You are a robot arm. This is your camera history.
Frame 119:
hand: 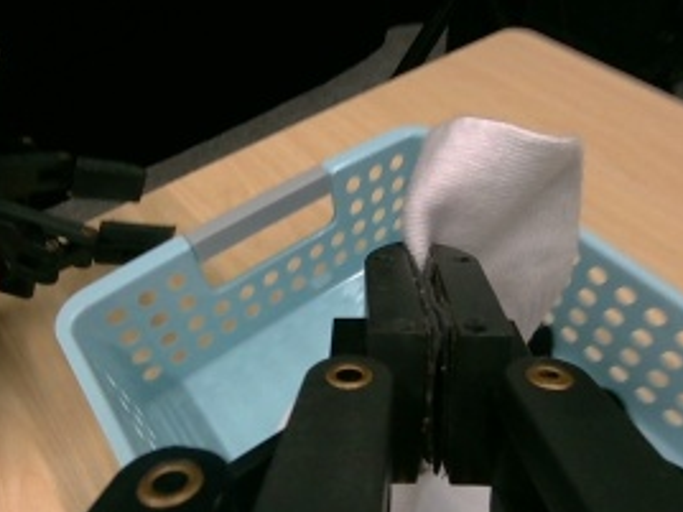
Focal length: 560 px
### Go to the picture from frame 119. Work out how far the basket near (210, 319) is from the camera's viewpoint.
roughly 28.8 cm

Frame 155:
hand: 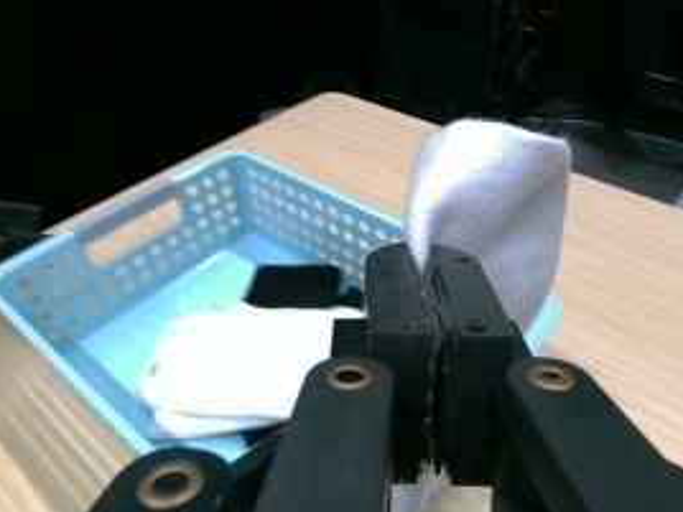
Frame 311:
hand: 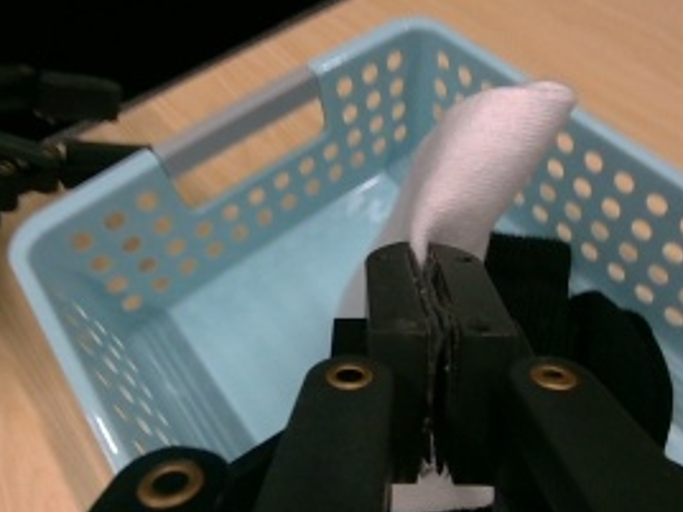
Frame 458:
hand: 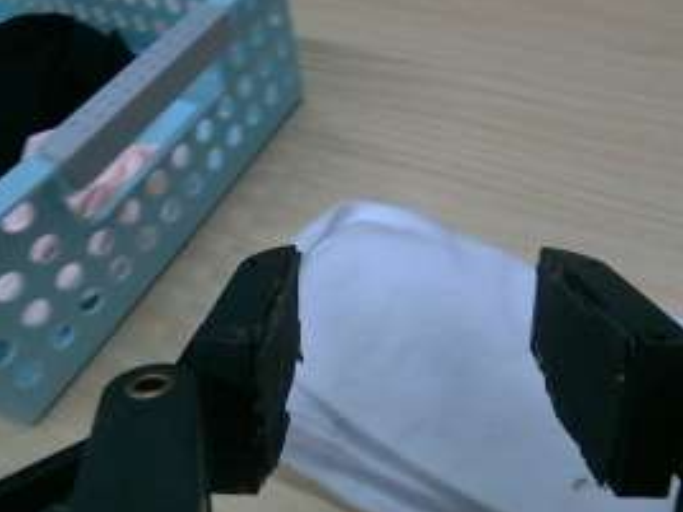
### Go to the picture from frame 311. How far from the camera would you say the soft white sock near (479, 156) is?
roughly 11.8 cm

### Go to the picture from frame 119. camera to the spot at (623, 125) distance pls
roughly 43.3 cm

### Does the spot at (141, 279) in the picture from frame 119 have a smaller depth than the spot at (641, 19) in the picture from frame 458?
yes

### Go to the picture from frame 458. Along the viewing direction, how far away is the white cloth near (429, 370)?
roughly 17.4 cm

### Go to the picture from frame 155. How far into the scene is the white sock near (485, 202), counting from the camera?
roughly 12.4 cm

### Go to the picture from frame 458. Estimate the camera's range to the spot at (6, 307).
roughly 16.9 cm

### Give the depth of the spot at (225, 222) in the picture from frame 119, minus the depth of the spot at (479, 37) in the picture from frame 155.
-119.0 cm

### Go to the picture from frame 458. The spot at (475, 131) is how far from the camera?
roughly 25.7 cm

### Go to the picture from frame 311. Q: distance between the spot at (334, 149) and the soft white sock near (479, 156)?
roughly 17.2 cm

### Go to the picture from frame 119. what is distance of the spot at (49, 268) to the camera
roughly 26.1 cm

